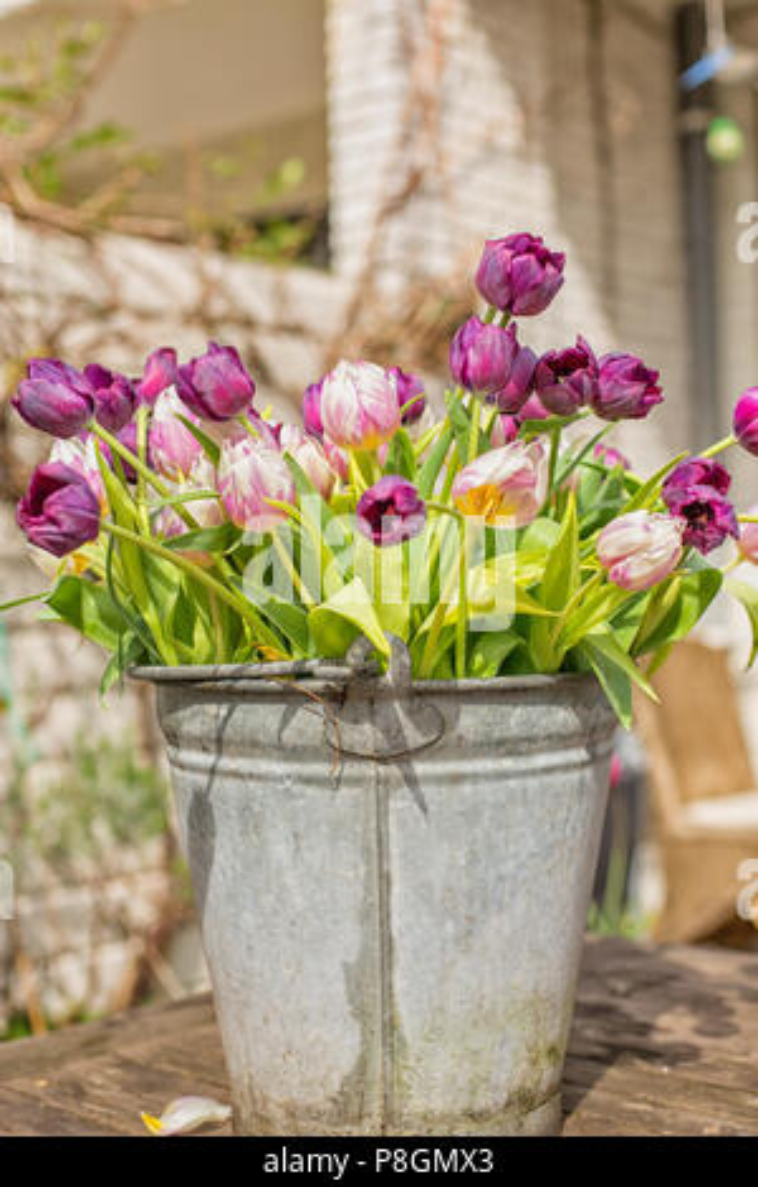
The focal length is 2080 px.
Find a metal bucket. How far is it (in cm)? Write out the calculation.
Position in the image: (390, 887)
Opposite edges: (344, 670), (440, 1130)
Size in pixels = √((440 − 344)² + (1130 − 670)²) = 470 px
Real size ≈ 29.0 cm
Depth = focal length × real size / size in pixels = 2080 × 29.0 / 470 = 128.3 cm
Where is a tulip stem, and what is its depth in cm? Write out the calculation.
Position in the image: (200, 579)
Opposite edges: (104, 521), (279, 642)
Size in pixels = √((279 − 104)² + (642 − 521)²) = 213 px
Real size ≈ 12.8 cm
Depth = focal length × real size / size in pixels = 2080 × 12.8 / 213 = 125.0 cm
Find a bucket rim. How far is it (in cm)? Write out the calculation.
Position in the image: (332, 675)
Opposite edges: (130, 675), (595, 680)
Size in pixels = √((595 − 130)² + (680 − 675)²) = 465 px
Real size ≈ 28.2 cm
Depth = focal length × real size / size in pixels = 2080 × 28.2 / 465 = 126.1 cm
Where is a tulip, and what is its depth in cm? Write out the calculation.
Position in the image: (701, 503)
Opposite edges: (691, 460), (716, 546)
Size in pixels = √((716 − 691)² + (546 − 460)²) = 90 px
Real size ≈ 5.2 cm
Depth = focal length × real size / size in pixels = 2080 × 5.2 / 90 = 120.2 cm
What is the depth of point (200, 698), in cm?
130.7
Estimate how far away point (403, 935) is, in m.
1.275
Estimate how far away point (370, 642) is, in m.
1.232
